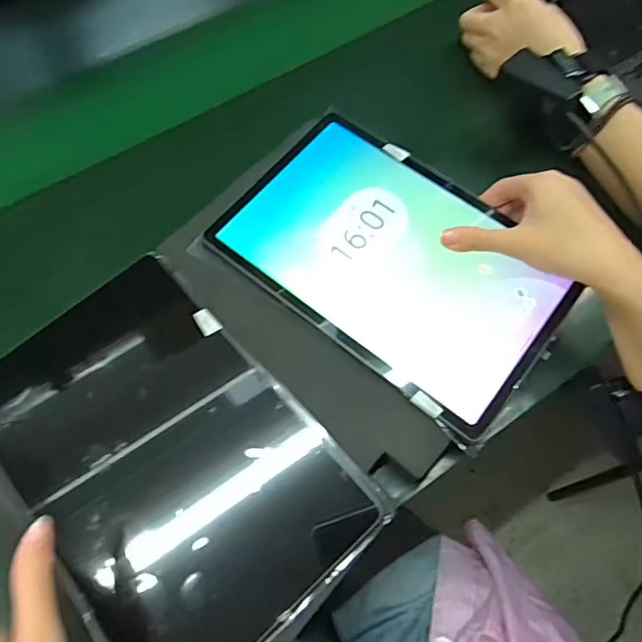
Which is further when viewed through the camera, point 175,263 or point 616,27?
point 616,27

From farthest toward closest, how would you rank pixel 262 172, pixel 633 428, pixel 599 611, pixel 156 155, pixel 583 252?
pixel 599 611
pixel 156 155
pixel 262 172
pixel 633 428
pixel 583 252

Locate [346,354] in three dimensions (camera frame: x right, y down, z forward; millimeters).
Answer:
(18, 24, 371)

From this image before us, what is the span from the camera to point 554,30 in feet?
1.50

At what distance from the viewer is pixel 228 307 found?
38.5cm

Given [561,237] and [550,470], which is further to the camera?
[550,470]

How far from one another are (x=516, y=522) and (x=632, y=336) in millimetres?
835

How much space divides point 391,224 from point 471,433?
17.0 centimetres

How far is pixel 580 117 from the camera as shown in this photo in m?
0.43

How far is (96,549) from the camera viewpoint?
31.1 cm

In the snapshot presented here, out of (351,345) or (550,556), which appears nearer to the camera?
(351,345)

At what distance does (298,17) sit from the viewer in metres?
0.78

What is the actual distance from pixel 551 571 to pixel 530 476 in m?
0.18

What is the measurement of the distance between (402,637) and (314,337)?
312mm

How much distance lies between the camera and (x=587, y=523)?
98.2 cm

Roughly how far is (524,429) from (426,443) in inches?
33.39

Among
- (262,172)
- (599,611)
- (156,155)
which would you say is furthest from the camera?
(599,611)

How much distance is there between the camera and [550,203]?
1.166ft

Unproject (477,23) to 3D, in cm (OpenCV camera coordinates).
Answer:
(15.2, -28.8, 50.1)

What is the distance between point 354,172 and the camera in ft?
1.39

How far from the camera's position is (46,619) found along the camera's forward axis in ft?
0.80

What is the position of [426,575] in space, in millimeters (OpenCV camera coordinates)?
(104, 249, 506)

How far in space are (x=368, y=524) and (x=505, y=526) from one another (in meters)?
0.87
